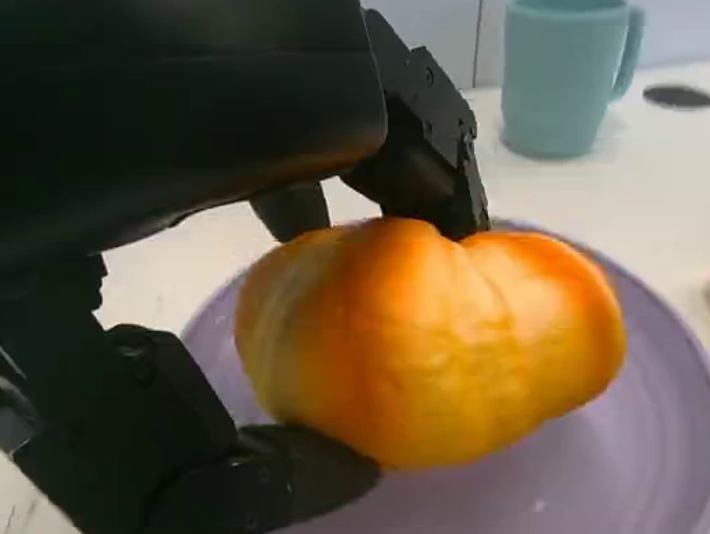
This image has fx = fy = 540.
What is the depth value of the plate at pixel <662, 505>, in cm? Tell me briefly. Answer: The camera sees the plate at pixel <662, 505> at a depth of 15.3 cm.
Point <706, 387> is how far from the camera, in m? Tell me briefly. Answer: From the viewpoint of this photo, point <706, 387> is 0.175 m away.
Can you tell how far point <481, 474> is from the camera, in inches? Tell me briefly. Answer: Seen from the camera, point <481, 474> lies at a depth of 7.0 in.
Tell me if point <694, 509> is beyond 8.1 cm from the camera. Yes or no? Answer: Yes
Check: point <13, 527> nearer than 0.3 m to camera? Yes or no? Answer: Yes
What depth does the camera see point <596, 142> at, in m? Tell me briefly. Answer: The z-distance from the camera to point <596, 142> is 0.366 m.
